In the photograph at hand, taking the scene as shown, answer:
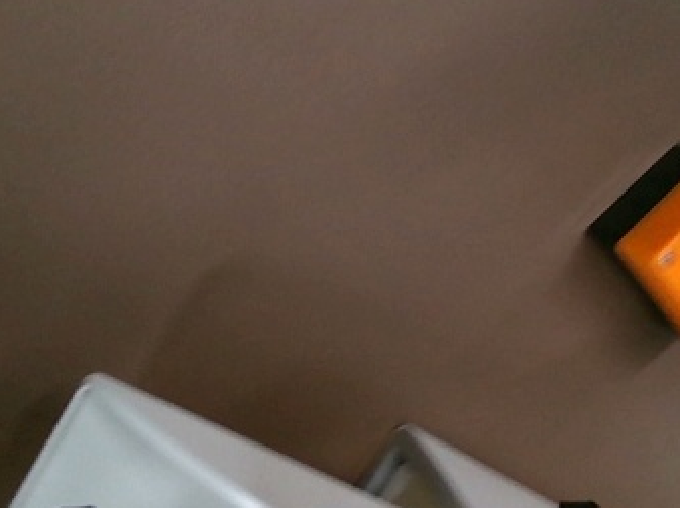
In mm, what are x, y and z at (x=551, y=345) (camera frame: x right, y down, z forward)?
(114, 49, 416)

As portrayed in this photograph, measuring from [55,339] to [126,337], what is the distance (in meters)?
0.031

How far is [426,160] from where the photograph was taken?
1.240 feet

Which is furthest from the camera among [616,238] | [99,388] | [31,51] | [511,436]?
[511,436]

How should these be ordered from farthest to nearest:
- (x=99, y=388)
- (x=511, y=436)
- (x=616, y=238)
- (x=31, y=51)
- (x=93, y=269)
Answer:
(x=511, y=436)
(x=616, y=238)
(x=93, y=269)
(x=31, y=51)
(x=99, y=388)

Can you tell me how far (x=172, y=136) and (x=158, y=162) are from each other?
1.3 cm

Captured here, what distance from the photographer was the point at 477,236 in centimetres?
39.3

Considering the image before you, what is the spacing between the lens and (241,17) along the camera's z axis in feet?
1.134

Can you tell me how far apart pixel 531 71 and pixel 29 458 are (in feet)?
0.995

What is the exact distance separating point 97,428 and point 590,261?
0.839 ft

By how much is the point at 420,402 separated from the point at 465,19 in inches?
7.66

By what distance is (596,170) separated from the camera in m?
0.397

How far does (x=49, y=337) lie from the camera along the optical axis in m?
0.362

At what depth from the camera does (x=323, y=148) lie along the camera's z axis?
1.204 feet

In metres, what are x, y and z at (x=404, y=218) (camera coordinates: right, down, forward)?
(0.032, -0.018, 0.383)

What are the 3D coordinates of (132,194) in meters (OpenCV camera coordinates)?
(-0.093, -0.027, 0.355)

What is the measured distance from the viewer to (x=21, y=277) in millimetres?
354

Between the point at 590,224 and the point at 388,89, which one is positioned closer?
the point at 388,89

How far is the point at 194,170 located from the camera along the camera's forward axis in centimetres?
35.8

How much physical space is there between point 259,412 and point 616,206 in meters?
0.211

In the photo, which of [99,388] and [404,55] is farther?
[404,55]

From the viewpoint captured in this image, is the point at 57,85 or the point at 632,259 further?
the point at 632,259

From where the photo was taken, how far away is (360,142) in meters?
0.370
